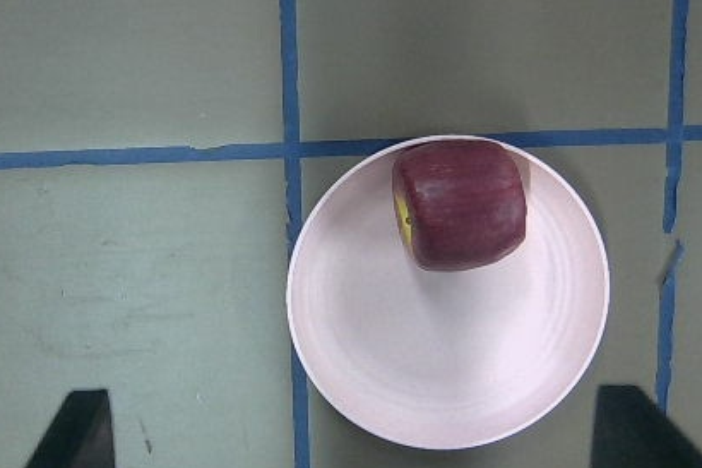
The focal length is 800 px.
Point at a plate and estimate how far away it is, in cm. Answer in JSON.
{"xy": [428, 359], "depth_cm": 52.3}
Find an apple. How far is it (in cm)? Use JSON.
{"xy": [459, 199], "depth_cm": 42.9}
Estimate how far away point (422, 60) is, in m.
0.49
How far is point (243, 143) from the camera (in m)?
0.50
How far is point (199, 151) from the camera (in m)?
0.50
